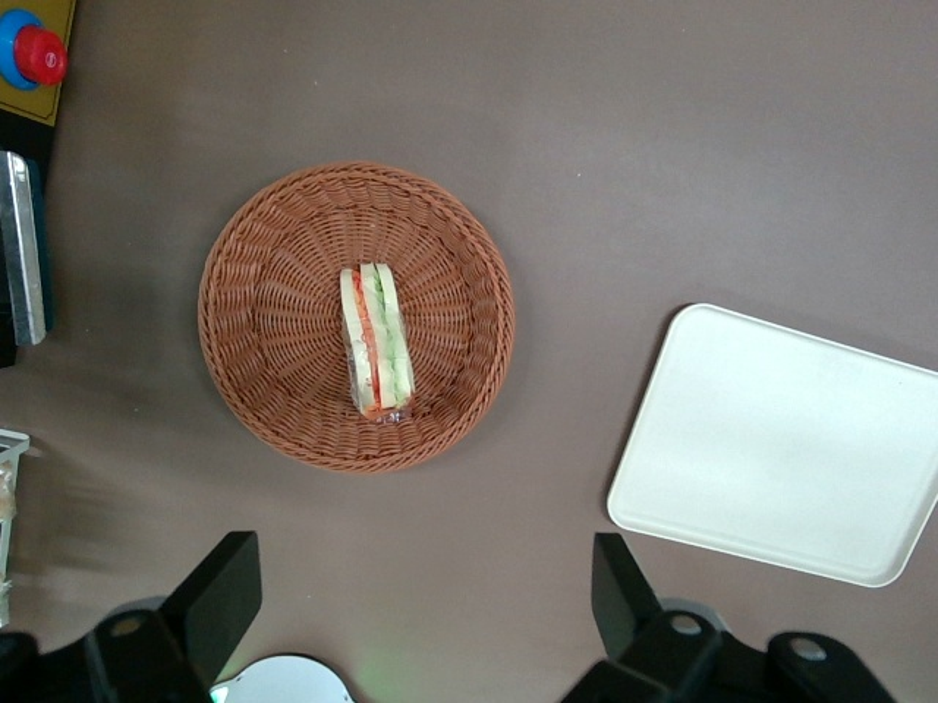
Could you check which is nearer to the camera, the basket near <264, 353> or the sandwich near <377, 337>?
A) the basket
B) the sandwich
B
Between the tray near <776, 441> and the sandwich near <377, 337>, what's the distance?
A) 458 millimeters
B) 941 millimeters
A
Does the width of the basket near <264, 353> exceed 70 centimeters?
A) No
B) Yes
A
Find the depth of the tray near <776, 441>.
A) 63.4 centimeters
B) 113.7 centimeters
A
